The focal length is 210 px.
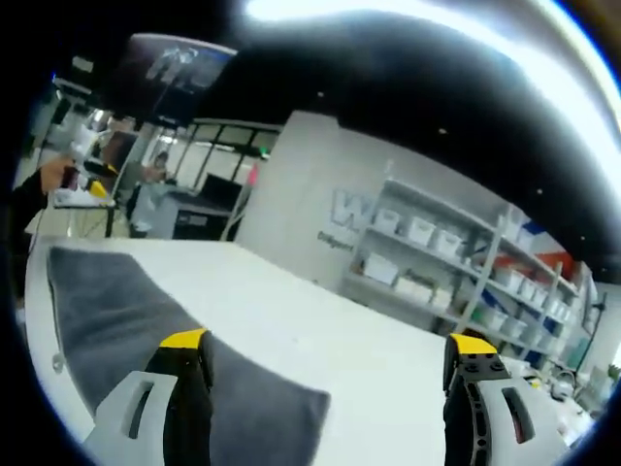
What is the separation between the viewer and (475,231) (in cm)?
216.5

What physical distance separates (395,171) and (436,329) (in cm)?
227.8

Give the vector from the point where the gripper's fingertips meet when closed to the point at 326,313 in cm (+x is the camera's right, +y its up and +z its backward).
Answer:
(-0.2, -22.2, -64.3)

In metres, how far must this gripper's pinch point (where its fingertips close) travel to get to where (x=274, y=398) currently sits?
0.27

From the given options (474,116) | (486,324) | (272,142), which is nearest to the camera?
(474,116)

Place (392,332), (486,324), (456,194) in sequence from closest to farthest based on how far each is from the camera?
1. (392,332)
2. (486,324)
3. (456,194)

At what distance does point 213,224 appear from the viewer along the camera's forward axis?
2.50 meters

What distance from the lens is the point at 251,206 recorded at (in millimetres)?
2856

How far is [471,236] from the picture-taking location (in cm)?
234.7

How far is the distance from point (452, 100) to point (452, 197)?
1.39 metres

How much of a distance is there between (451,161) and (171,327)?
3.23 metres

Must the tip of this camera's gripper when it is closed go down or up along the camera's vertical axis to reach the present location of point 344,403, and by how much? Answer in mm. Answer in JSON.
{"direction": "down", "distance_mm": 270}

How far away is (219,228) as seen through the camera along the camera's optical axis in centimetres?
263.0

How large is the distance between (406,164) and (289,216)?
5.879 feet

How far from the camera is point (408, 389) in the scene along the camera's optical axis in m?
0.41

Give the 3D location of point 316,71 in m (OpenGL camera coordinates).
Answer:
(-0.091, 2.074, -1.873)

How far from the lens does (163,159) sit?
2210mm

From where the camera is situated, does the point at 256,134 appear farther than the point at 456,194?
Yes

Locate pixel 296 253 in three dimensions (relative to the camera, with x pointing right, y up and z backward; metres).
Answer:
(-0.379, -0.164, -2.803)

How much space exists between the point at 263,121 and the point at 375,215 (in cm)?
289.8

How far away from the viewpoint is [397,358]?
576mm

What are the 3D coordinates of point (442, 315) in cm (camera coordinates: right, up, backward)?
(130.3, -80.4, -189.7)

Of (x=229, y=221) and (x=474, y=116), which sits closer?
(x=474, y=116)

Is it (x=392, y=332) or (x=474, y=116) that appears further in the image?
(x=474, y=116)

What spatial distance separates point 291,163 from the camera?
2.80 metres

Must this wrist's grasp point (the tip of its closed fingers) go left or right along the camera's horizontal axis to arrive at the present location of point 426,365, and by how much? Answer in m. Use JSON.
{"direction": "right", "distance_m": 0.352}

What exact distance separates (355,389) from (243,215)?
2773mm
